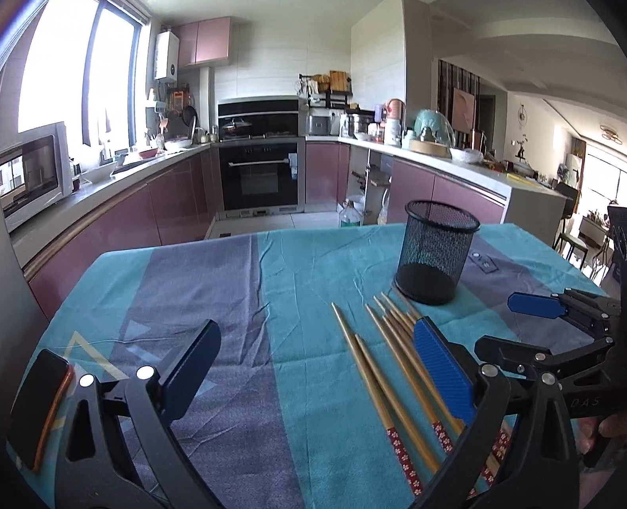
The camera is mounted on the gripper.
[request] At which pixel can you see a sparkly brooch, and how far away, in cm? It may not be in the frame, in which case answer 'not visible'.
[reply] not visible
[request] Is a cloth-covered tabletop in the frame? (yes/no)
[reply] yes
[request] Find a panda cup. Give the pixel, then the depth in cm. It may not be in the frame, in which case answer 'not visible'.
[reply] not visible
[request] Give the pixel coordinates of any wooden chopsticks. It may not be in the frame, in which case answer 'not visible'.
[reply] <408, 372>
